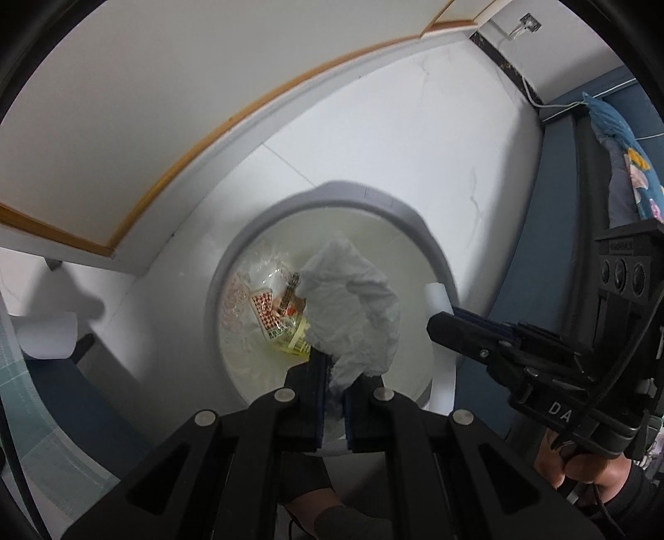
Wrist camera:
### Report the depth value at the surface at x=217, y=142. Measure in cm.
27

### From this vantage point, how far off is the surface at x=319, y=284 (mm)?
86

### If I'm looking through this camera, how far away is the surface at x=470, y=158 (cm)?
53

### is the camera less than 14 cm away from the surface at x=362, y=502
No

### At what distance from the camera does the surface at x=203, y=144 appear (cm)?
25

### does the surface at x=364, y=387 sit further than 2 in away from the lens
Yes

